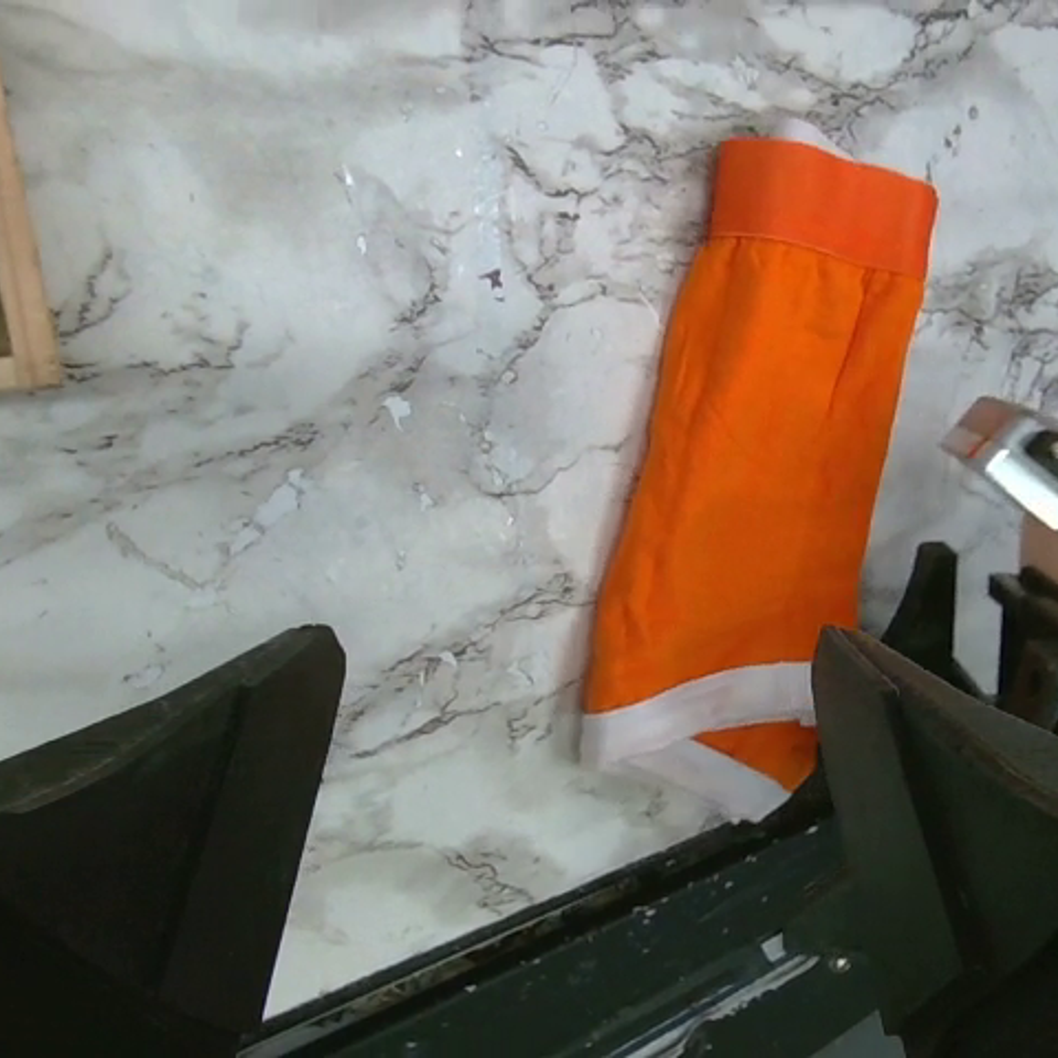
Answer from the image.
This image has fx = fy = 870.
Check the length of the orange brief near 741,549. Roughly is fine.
217 millimeters.
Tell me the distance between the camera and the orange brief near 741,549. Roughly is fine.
291 millimeters.
